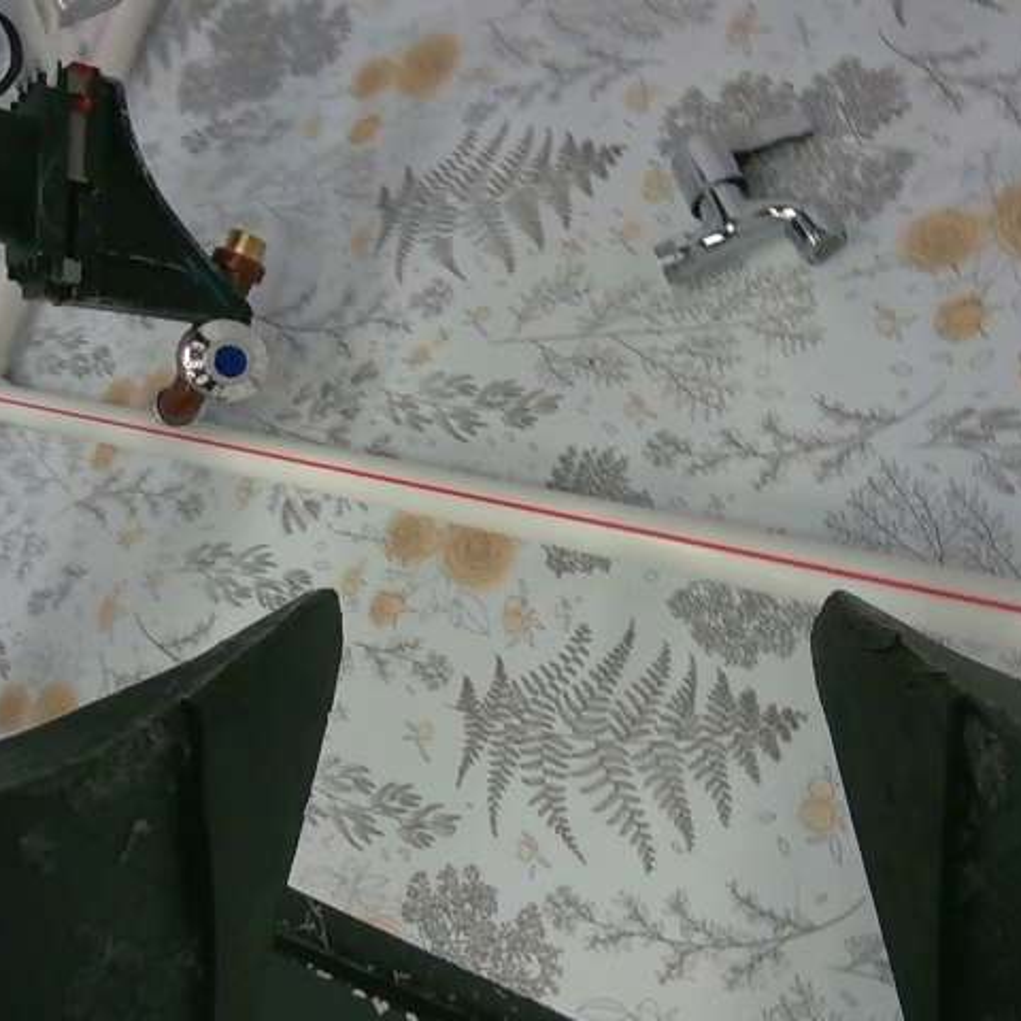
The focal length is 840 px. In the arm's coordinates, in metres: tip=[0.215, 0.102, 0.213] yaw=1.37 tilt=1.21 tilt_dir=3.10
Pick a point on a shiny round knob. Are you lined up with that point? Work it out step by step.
Shiny round knob: pixel (222, 356)
Where the gripper would land if it went straight down: (775, 691)
Gap right in the image ≈ -0.254 m
Gap up in the image ≈ 0.172 m
Image right, in the arm's axes = (cos(yaw), sin(yaw)) = (cos(1.37), sin(1.37)) = (0.199, 0.980)
Image up, in the arm's axes = (-sin(yaw), cos(yaw)) = (-0.980, 0.199)
Move = gap right × image right + gap up × image up = -0.254 × (0.199, 0.980) + 0.172 × (-0.980, 0.199) = (-0.219, -0.215) m
Target = tip + move = (0.215, 0.102) + (-0.219, -0.215) = (-0.004, -0.113) m
Distance to move = √((-0.219)² + (-0.215)²) = 0.307 m
Lined up (within 0.02 m)? 0.307 ≥ 0.02, so no
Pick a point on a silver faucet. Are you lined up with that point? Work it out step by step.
Silver faucet: pixel (739, 218)
Where the gripper would land if it went straight down: (775, 691)
Gap right in the image ≈ 0.003 m
Gap up in the image ≈ 0.207 m
Image right, in the arm's axes = (cos(yaw), sin(yaw)) = (cos(1.37), sin(1.37)) = (0.199, 0.980)
Image up, in the arm's axes = (-sin(yaw), cos(yaw)) = (-0.980, 0.199)
Move = gap right × image right + gap up × image up = 0.003 × (0.199, 0.980) + 0.207 × (-0.980, 0.199) = (-0.202, 0.044) m
Target = tip + move = (0.215, 0.102) + (-0.202, 0.044) = (0.013, 0.146) m
Distance to move = √((-0.202)² + 0.044²) = 0.207 m
Lined up (within 0.02 m)? 0.207 ≥ 0.02, so no
